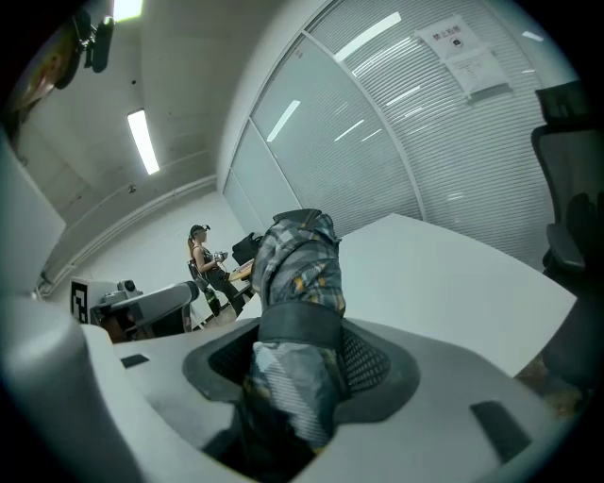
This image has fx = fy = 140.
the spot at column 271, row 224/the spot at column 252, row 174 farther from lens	The spot at column 271, row 224
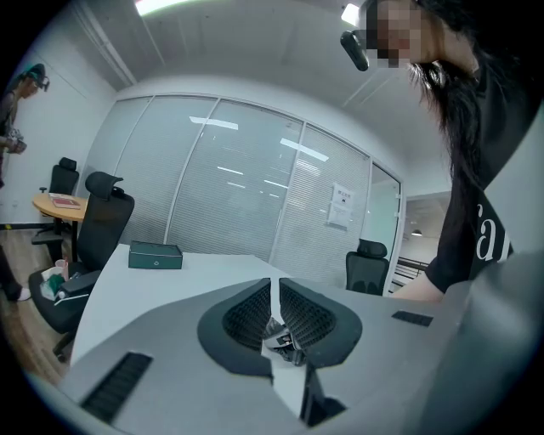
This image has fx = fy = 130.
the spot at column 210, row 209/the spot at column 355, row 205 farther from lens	The spot at column 355, row 205
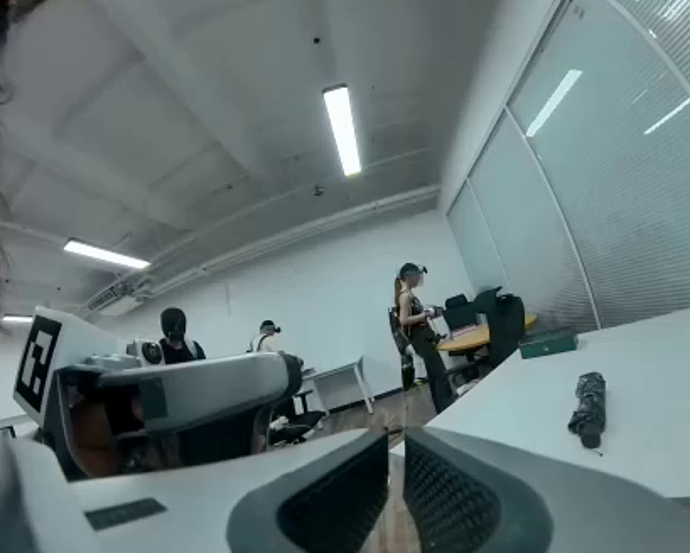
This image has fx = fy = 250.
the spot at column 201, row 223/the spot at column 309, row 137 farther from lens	The spot at column 201, row 223
